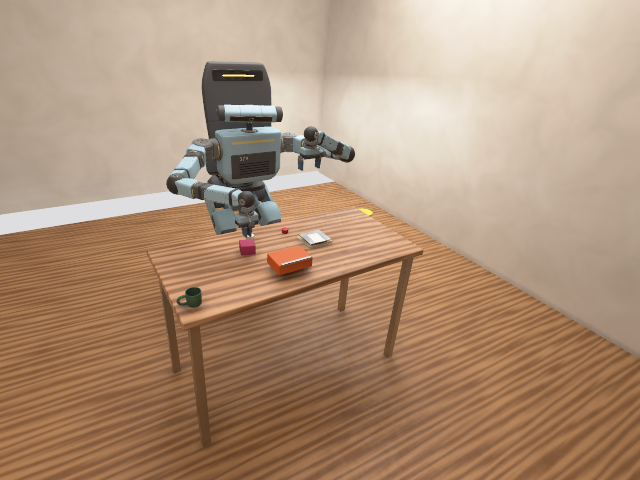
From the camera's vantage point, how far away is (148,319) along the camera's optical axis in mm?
2548

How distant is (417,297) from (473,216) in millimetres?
988

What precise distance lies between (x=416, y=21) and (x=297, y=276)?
2.93m

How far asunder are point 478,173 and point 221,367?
2538 millimetres

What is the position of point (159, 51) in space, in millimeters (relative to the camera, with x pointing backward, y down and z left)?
(-3763, -1828, 1557)

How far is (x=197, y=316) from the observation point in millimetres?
1453

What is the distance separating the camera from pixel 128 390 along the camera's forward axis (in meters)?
2.06

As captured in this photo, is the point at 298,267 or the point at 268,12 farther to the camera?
the point at 268,12

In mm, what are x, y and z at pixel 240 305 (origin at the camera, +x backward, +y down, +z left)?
(-1528, 258, 313)

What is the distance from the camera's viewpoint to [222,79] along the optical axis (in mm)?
2241

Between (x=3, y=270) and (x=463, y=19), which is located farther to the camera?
(x=463, y=19)

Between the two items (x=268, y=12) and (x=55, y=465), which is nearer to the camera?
(x=55, y=465)

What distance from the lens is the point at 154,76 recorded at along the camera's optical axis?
3834mm

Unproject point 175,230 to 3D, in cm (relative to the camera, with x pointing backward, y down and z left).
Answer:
(-362.7, -8.9, 135.1)

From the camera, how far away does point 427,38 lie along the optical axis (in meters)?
3.44

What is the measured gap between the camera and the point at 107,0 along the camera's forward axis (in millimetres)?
3382

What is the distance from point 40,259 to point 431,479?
314.1 cm

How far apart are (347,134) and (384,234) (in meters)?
2.81

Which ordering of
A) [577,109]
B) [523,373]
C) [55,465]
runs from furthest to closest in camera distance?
[577,109], [523,373], [55,465]

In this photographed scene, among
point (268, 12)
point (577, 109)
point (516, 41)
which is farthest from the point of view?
point (268, 12)

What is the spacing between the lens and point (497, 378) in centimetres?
232.4

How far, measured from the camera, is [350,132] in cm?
461.9

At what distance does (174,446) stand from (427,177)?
3.04m
